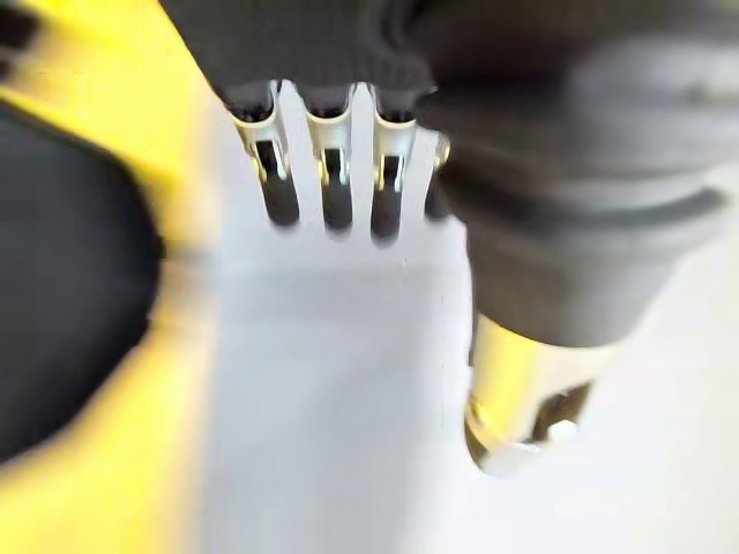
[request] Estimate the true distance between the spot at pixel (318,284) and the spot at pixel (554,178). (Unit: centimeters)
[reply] roughly 51.3 cm
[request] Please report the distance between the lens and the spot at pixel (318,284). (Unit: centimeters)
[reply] roughly 55.9 cm
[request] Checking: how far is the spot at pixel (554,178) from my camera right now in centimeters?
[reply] roughly 6.3 cm
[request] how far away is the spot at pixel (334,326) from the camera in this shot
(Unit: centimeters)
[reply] roughly 56.3 cm
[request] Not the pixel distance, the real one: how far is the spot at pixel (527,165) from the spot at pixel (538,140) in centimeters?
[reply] roughly 0.6 cm
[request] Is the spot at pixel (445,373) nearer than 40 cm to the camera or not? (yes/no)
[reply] no
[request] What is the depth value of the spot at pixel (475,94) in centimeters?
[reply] roughly 7.1 cm
